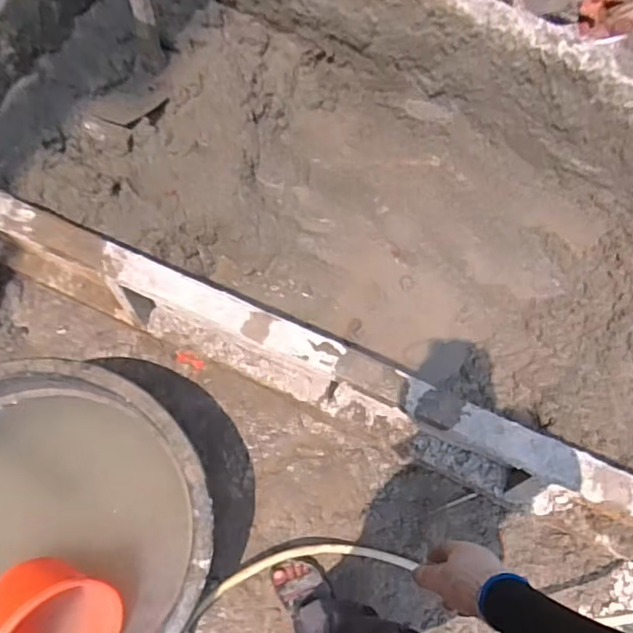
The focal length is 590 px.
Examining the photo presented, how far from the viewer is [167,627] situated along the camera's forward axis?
101.5 centimetres

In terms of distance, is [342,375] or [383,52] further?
[383,52]

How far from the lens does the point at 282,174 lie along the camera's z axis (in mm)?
1726

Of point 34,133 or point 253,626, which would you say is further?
point 34,133

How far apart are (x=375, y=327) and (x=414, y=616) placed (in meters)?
0.740

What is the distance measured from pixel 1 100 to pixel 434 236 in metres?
1.138

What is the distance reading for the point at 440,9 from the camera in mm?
1608

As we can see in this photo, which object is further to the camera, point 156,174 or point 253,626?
point 156,174

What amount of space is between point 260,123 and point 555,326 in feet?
3.157

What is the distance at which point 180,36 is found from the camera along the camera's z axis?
180.7cm

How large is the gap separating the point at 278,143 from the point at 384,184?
31.8 cm

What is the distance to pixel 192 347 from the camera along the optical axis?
1463mm

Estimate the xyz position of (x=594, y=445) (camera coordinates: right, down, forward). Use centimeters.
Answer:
(64.7, 30.6, 131.6)

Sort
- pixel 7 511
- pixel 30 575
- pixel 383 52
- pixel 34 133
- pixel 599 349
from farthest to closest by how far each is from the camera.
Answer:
pixel 383 52, pixel 34 133, pixel 599 349, pixel 7 511, pixel 30 575

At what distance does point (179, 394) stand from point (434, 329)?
0.685m

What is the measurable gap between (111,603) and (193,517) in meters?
0.220

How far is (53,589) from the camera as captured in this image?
3.169 feet

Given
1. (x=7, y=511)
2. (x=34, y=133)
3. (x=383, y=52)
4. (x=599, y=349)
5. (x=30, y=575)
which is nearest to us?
(x=30, y=575)

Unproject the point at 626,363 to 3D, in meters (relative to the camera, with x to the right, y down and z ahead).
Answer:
(0.755, 0.125, 1.419)

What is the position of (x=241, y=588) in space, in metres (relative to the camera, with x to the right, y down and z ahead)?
(-0.176, 0.642, 1.277)

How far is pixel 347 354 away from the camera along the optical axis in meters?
1.136

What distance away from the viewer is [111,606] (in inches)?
40.64

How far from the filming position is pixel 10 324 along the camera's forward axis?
5.158ft
